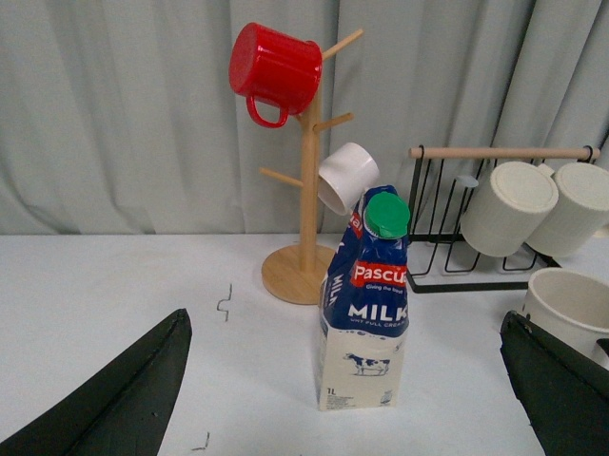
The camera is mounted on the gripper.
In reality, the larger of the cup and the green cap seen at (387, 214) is the cup.
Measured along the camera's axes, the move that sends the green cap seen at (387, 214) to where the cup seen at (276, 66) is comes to 8.2 cm left, 13.9 cm up and 8.7 cm forward.
